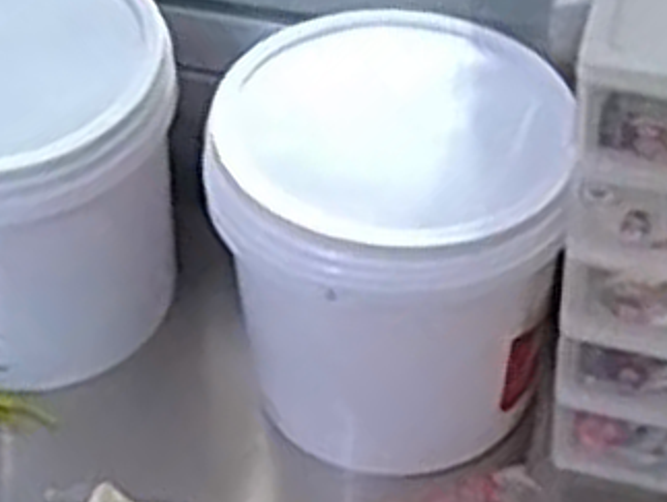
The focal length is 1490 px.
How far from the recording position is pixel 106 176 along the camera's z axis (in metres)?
0.810

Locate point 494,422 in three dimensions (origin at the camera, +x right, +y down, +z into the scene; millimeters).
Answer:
(92, 97, 857)

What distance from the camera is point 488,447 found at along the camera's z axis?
86.7cm

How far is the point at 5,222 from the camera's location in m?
0.807

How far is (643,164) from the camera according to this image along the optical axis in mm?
685

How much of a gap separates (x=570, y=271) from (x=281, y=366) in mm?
172

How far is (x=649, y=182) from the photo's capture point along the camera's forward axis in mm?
689

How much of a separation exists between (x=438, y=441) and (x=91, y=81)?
292 millimetres

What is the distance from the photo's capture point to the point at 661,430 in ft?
2.736

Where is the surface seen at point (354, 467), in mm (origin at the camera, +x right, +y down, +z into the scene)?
(12, 126, 885)

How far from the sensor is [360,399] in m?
0.844

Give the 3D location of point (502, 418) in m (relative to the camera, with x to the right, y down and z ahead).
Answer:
(0.096, 0.095, 0.854)

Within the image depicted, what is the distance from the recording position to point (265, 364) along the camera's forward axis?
0.831m

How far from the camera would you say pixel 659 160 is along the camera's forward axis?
0.681 metres
